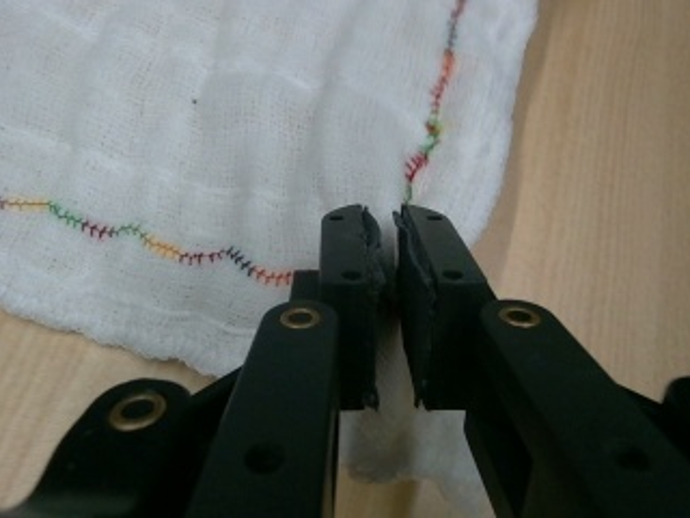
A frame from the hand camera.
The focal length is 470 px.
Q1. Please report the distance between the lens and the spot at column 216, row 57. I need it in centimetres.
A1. 16.0 centimetres, roughly.

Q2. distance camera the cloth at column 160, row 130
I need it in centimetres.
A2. Its depth is about 14.8 centimetres.

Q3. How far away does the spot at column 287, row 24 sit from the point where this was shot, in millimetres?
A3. I'd estimate 162 millimetres.

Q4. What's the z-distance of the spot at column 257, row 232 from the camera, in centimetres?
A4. 12.5 centimetres or so.

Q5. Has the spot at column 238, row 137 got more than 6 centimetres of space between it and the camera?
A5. Yes.

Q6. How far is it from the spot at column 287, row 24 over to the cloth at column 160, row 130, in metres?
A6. Around 0.058 metres.

